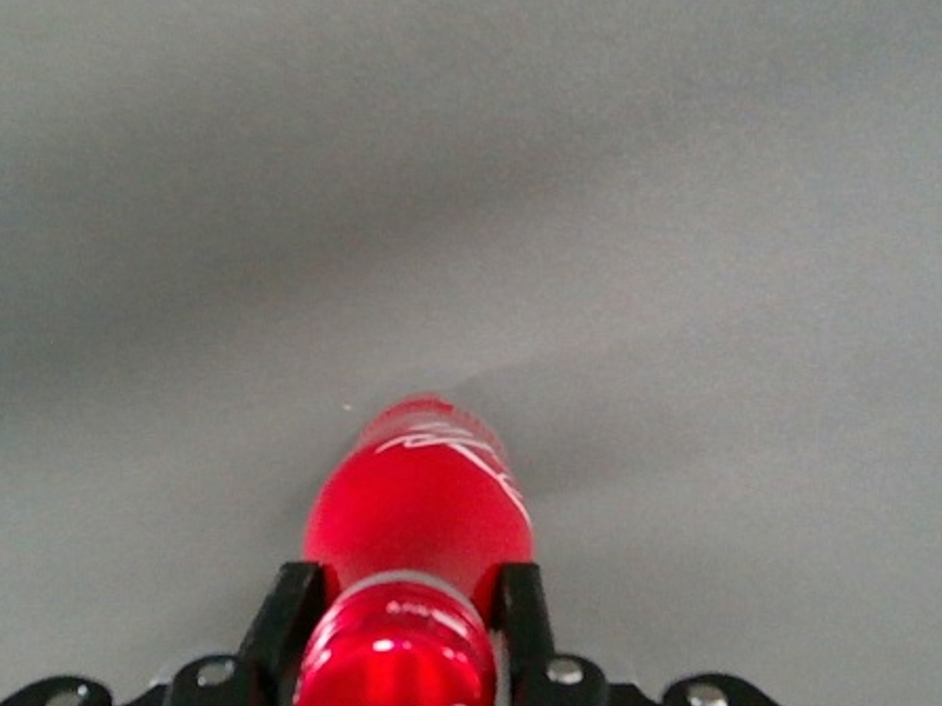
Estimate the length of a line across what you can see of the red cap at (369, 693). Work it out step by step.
Physical span ≈ 2.6 cm
Edge pixels: (298, 688), (491, 703)
Apparent span = sqrt((491 - 298)^2 + (703 - 688)^2) = 194 px
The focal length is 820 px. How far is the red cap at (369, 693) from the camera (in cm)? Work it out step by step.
Distance = focal length * physical span / apparent span = 820 * 2.6 / 194 = 11.0 cm
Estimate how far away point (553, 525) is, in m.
0.32
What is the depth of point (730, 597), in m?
0.32
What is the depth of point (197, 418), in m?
0.32
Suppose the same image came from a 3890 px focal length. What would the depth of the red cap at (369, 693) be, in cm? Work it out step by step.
Distance = focal length * physical span / apparent span = 3890 * 2.6 / 194 = 52.1 cm
